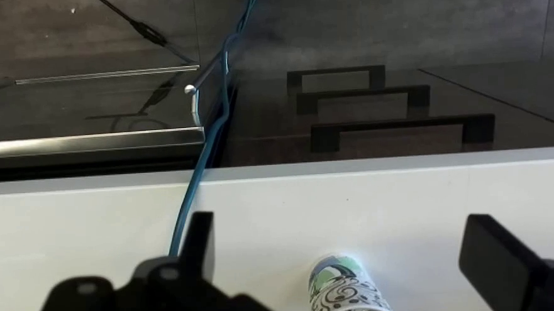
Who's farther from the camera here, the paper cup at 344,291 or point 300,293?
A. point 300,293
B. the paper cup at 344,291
A.
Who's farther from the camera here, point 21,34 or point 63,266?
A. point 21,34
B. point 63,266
A.
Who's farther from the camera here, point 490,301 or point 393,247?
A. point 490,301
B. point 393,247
B.
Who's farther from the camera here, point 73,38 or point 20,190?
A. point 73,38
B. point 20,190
A.
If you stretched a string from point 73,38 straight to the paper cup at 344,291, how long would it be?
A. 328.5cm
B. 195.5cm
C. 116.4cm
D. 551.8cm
C.
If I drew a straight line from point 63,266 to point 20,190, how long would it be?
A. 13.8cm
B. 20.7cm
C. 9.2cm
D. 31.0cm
C.
